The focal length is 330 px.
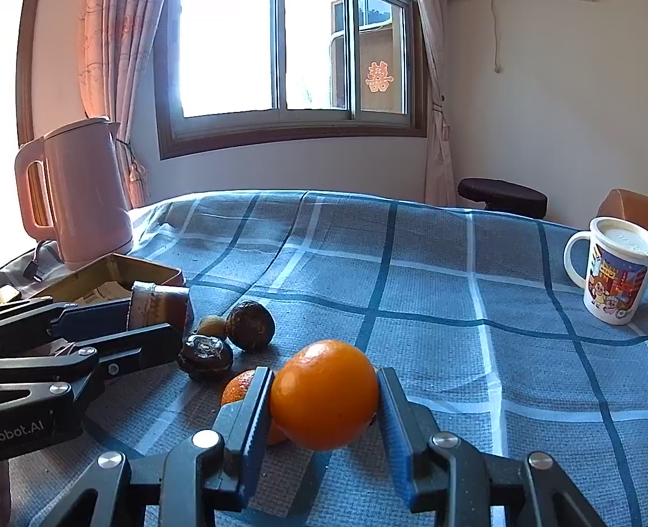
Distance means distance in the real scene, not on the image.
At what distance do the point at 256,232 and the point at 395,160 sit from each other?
185.6 centimetres

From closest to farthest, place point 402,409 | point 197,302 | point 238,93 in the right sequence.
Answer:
point 402,409 < point 197,302 < point 238,93

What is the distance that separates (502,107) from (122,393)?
264.6cm

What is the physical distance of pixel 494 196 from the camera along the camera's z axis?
69.68 inches

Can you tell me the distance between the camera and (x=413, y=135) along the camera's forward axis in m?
2.147

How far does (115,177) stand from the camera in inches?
17.26

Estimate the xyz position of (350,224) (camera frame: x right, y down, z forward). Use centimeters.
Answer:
(3.6, -5.3, 43.6)

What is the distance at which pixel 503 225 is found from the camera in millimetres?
386

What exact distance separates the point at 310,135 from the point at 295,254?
4.385 ft

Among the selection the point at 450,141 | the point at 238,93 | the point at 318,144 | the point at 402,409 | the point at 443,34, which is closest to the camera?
the point at 402,409

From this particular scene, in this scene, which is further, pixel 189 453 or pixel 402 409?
pixel 402 409

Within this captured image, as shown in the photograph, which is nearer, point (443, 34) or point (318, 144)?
point (318, 144)

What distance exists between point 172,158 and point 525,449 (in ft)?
4.375

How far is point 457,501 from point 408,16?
103.08 inches

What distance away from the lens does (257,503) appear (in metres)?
0.135

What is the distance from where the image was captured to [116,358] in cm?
11.0

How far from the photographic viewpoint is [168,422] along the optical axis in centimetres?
18.1

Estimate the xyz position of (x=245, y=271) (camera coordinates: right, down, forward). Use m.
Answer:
(-0.094, 0.009, 0.389)

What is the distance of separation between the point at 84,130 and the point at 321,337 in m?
0.453

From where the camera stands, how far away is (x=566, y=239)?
0.355m

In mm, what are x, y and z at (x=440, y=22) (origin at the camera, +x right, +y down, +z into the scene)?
(816, -1739, 1768)

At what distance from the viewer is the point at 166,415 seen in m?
0.186

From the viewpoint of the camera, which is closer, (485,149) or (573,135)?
(573,135)
